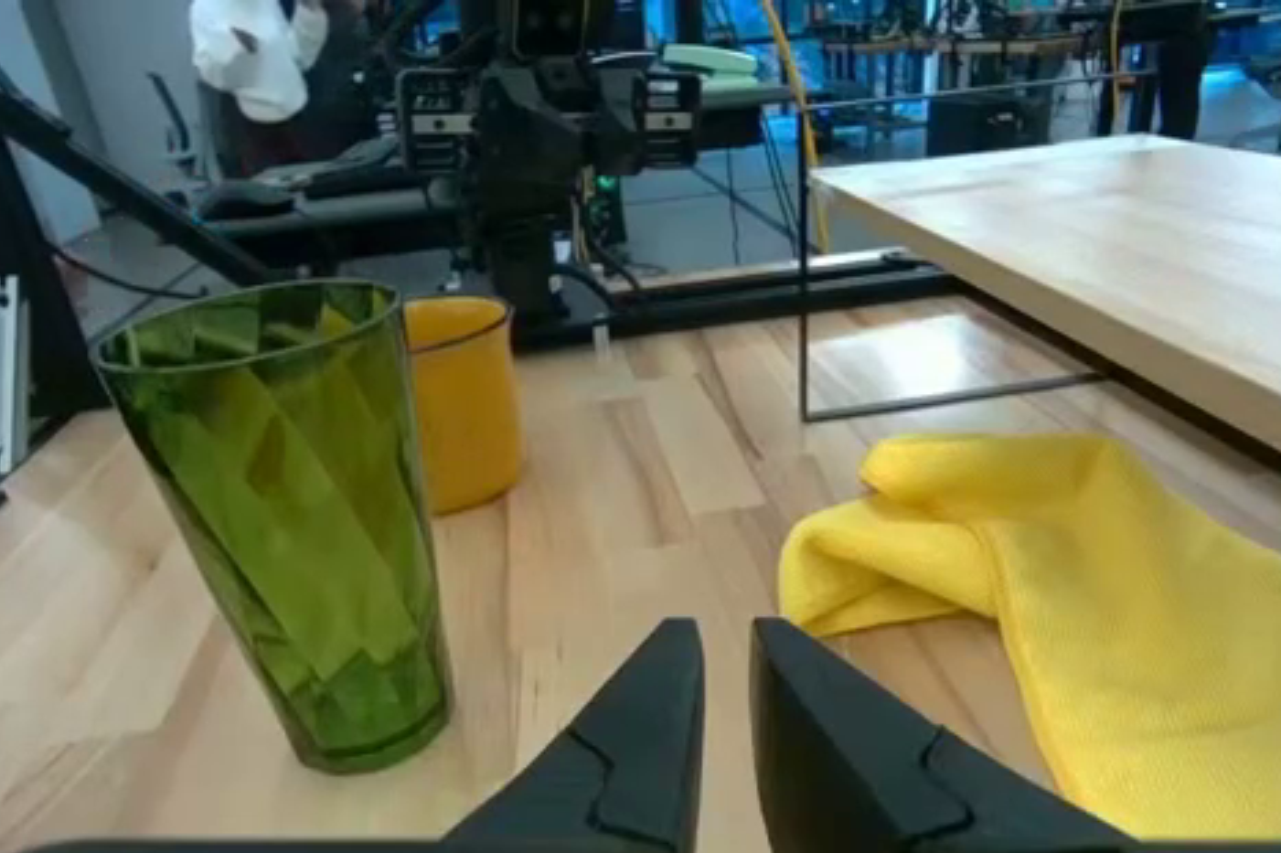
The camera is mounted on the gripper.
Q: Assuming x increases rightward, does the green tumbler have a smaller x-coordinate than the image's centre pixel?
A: yes
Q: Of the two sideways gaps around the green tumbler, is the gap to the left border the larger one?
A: no
